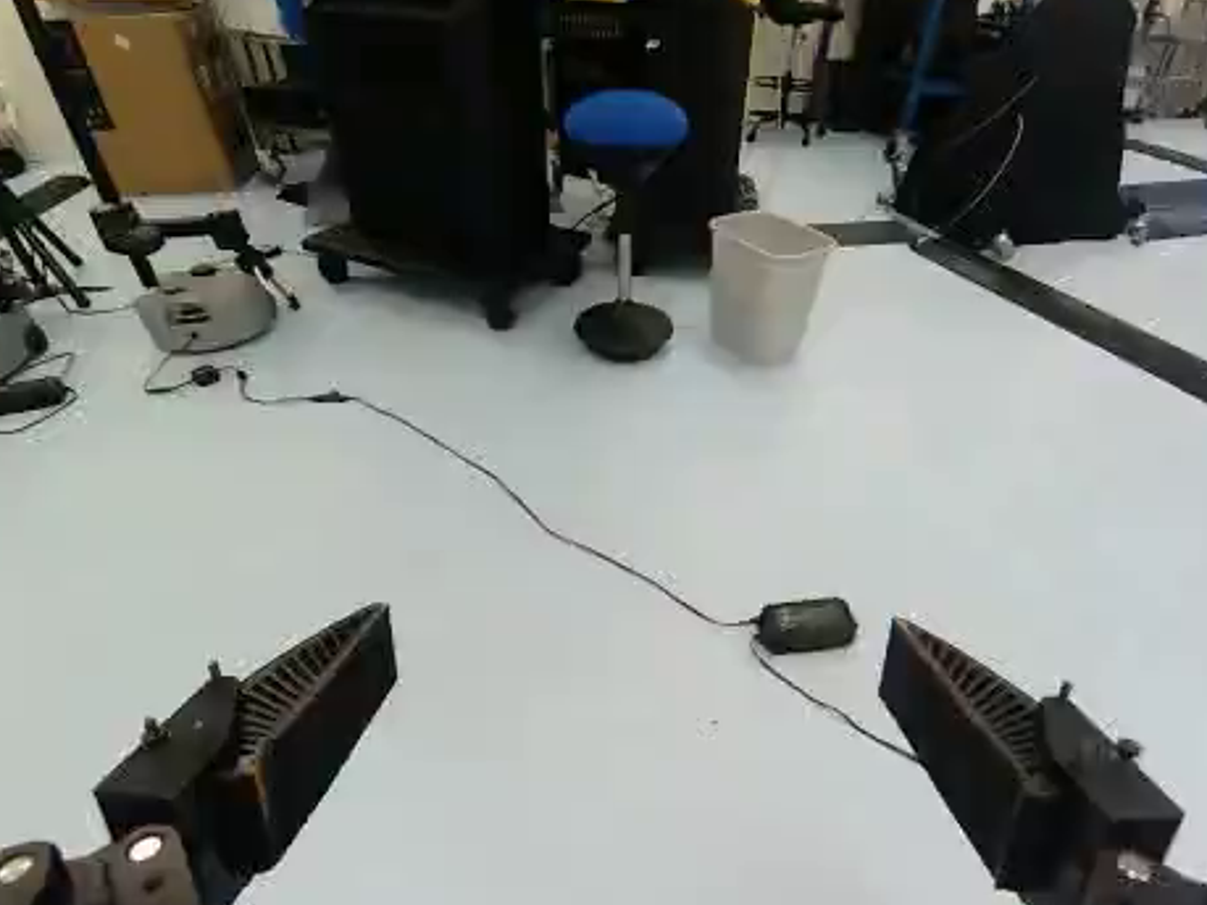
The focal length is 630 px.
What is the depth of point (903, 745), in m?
1.059
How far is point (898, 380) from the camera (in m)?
1.963
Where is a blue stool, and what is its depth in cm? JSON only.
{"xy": [621, 130], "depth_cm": 143.1}
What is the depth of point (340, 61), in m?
1.751
